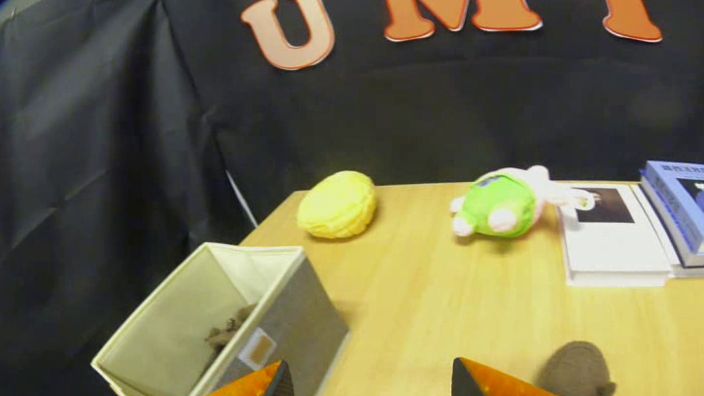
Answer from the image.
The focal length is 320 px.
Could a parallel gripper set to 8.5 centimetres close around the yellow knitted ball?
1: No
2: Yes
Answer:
1
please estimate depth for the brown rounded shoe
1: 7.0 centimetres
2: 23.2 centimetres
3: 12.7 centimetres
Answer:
2
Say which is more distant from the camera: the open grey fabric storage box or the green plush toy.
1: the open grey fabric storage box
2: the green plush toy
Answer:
2
